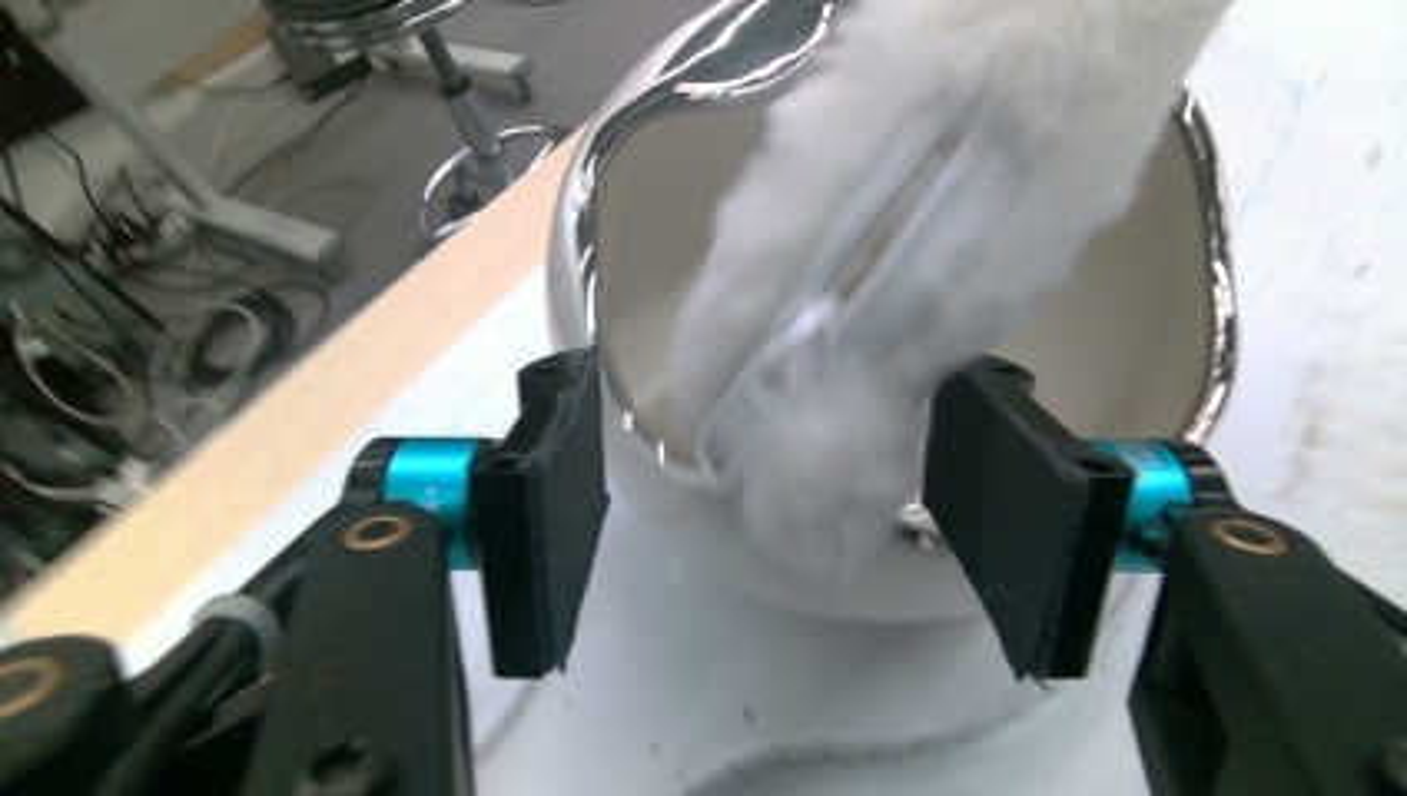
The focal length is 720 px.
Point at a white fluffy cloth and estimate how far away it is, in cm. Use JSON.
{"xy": [944, 164], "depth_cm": 7.3}
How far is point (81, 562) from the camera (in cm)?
25.4
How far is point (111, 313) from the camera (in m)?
1.19
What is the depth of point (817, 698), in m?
0.16
